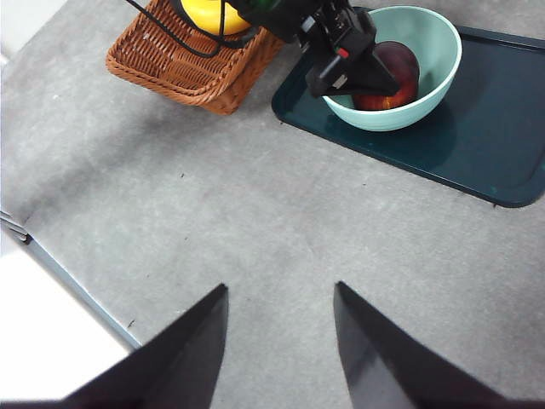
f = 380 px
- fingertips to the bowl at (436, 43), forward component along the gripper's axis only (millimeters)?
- That'd be 258 mm.
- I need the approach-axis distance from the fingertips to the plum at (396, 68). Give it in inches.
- Still 9.1 in.
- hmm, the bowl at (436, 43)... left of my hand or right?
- Right, judging by the image.
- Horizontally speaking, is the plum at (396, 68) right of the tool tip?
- Yes
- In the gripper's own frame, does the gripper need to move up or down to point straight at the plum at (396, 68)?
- In gripper coordinates, pointing straight at the plum at (396, 68) requires the gripper to move up.
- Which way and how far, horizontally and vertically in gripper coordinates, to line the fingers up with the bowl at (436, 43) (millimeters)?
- Move 136 mm to the right and 81 mm up.
